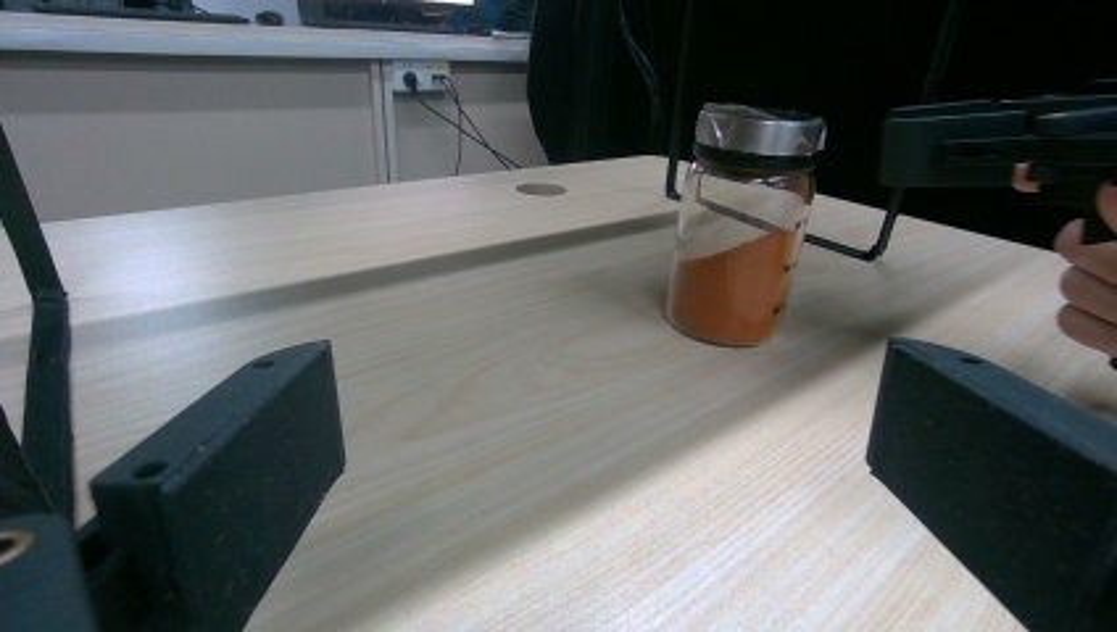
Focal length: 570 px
How long is the jar, as best you can tell? -> Approx. 111mm.
I'd like to know the width of the jar. -> Approx. 56mm.
distance camera the jar -> Approx. 253mm.
